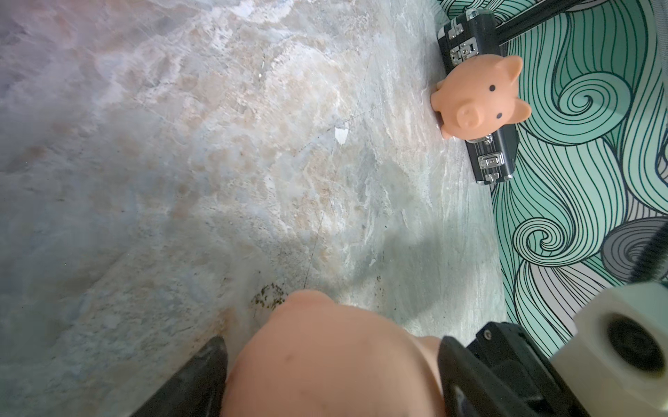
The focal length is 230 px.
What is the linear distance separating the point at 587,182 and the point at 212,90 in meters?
0.771

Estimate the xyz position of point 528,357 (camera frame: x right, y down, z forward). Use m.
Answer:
(0.122, 0.083, 0.142)

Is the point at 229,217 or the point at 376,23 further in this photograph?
the point at 376,23

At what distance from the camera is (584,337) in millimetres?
114

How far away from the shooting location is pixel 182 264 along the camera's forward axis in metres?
0.111

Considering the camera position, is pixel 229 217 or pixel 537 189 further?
pixel 537 189

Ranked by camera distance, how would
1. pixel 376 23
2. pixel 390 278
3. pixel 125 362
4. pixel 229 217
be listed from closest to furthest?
1. pixel 125 362
2. pixel 229 217
3. pixel 390 278
4. pixel 376 23

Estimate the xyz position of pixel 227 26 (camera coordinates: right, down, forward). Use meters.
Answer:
(-0.061, -0.104, 0.139)

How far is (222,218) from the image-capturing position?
0.126 m

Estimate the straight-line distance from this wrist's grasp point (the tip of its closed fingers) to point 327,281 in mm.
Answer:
79

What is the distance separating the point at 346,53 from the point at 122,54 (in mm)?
173

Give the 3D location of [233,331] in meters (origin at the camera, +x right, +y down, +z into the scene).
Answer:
(-0.051, 0.059, 0.123)

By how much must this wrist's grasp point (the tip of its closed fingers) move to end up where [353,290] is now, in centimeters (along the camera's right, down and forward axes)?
(2.0, 0.9, 9.7)

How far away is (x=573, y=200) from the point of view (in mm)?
551

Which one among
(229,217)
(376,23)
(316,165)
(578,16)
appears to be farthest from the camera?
(578,16)

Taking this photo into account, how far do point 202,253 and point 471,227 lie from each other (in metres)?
0.468

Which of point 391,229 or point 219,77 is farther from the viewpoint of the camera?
point 391,229

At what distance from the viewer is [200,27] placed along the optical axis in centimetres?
12.8

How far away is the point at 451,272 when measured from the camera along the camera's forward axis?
13.65 inches

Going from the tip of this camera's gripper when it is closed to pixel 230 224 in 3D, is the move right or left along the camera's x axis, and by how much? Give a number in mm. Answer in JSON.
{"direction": "left", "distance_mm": 54}

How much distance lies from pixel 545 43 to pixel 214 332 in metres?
0.857

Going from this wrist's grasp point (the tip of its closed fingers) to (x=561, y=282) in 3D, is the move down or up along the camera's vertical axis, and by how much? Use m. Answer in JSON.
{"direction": "down", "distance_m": 0.108}

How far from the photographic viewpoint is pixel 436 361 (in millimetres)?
95

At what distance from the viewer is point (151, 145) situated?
108mm

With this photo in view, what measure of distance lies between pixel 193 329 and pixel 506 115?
414 mm

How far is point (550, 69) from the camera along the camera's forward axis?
562 mm

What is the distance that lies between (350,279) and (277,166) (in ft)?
0.332
